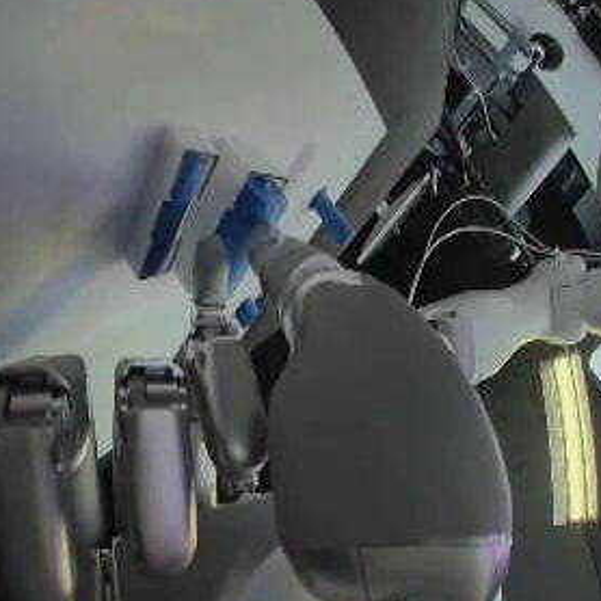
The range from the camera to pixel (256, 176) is 0.126 m.
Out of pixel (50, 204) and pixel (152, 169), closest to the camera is pixel (50, 204).
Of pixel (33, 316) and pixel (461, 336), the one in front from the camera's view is pixel (33, 316).
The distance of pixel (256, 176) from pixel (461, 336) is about 0.357 m.
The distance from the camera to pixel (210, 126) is 0.110 m.
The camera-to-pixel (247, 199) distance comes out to 0.125 m.
